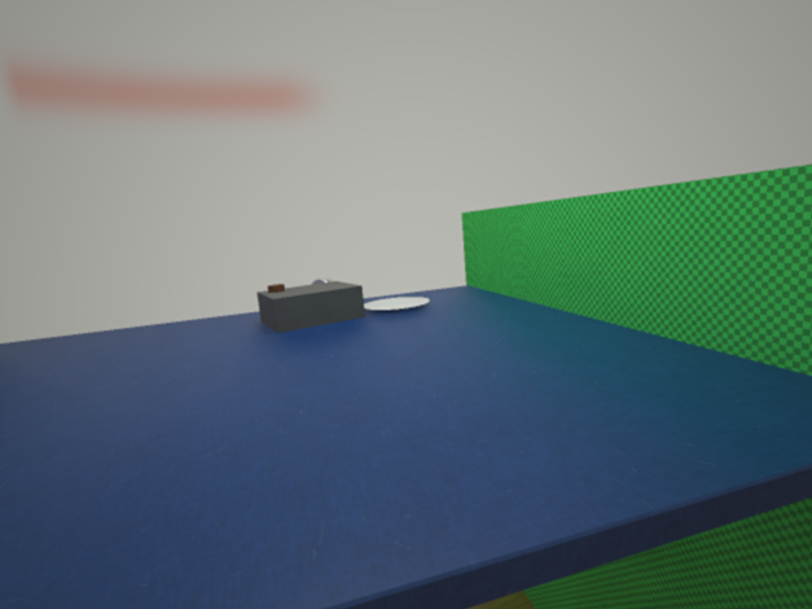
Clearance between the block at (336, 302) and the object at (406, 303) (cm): 1.9cm
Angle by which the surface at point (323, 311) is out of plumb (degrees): 0°
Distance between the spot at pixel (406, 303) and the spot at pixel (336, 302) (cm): 23.0cm
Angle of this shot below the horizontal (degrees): 10°
